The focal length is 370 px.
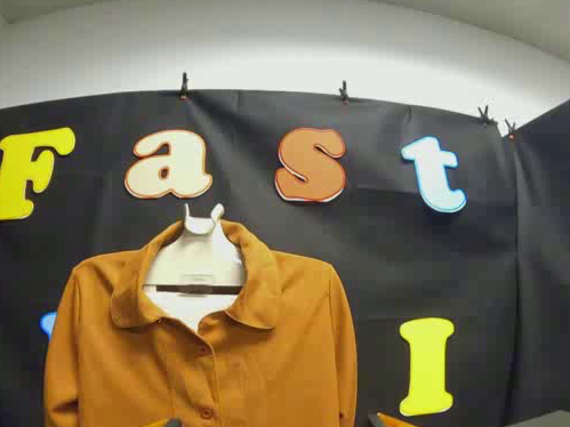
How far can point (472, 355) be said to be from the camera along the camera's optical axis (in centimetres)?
93.6

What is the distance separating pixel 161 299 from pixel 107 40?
4.649ft

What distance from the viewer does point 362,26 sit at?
1.505m

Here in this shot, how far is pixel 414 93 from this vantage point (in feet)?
4.389

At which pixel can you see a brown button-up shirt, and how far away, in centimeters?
[210,412], 40.9 centimeters

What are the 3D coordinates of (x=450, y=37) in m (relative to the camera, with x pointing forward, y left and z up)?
(1.599, -0.840, 1.082)

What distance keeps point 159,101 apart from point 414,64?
3.433 feet

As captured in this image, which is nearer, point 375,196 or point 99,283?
point 99,283

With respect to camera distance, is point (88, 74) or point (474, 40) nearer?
point (88, 74)

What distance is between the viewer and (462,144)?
119.8cm

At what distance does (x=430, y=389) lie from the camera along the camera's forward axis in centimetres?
88.7

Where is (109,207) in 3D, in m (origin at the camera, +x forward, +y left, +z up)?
(0.941, 0.475, 0.033)

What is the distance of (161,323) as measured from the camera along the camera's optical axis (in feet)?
1.464

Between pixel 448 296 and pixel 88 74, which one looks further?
pixel 88 74

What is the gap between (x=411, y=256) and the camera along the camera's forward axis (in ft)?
3.325

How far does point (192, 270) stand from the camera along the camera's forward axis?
50.0cm

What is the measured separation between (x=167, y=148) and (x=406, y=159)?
71.5cm

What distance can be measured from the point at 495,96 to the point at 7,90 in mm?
2081
